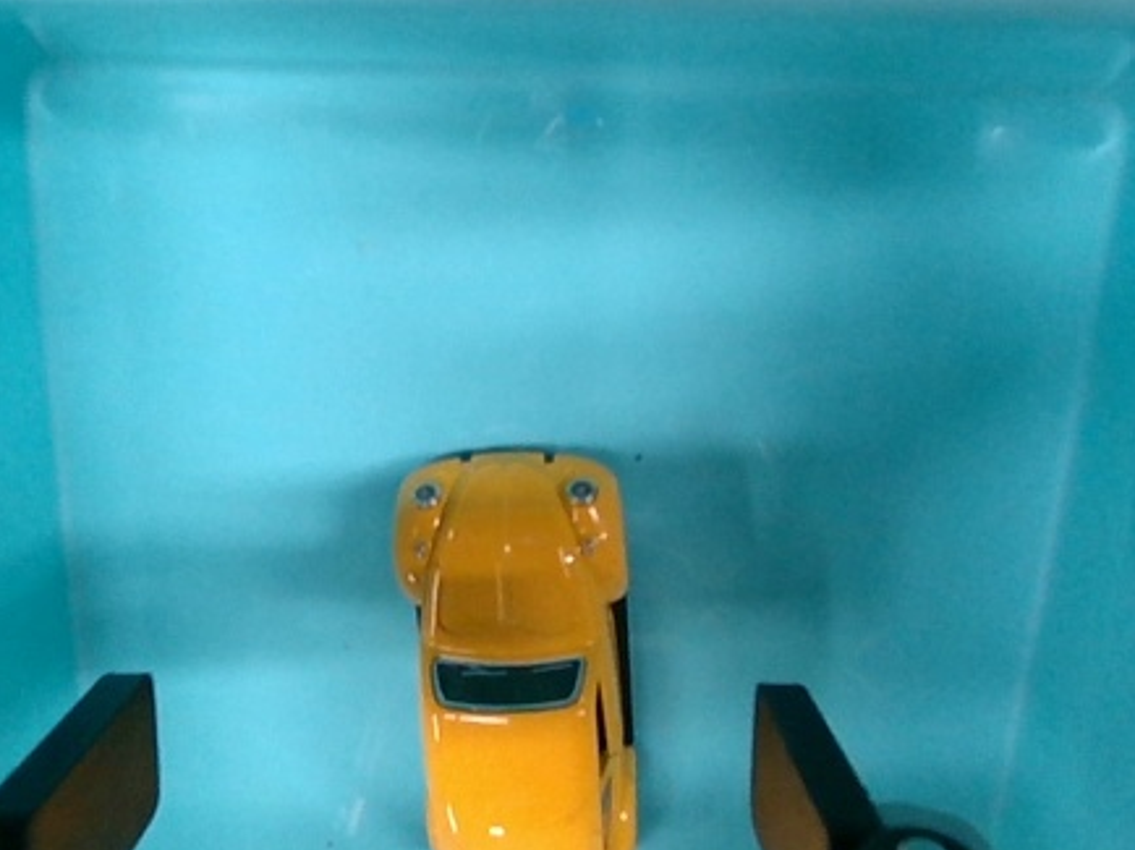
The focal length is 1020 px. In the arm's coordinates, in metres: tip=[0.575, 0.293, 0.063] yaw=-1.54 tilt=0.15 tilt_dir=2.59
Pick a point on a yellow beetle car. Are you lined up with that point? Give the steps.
Yellow beetle car: at (519, 676)
Going straight down, the gripper lands at: (483, 636)
Offset right in the picture ≈ 0.007 m
Offset up in the picture ≈ -0.007 m
Picture right, in the arm's axes = (cos(yaw), sin(yaw)) = (cos(-1.54), sin(-1.54)) = (0.031, -1.000)
Picture up, in the arm's axes = (-sin(yaw), cos(yaw)) = (1.000, 0.031)
Move = offset right × picture right + offset up × picture up = 0.007 × (0.031, -1.000) + (-0.007) × (1.000, 0.031) = (-0.007, -0.007) m
New position = tip + move = (0.575, 0.293) + (-0.007, -0.007) = (0.568, 0.286) m
Length of the move = √((-0.007)² + (-0.007)²) = 0.010 m
Lined up (within 0.02 m)? 0.010 < 0.02, so yes
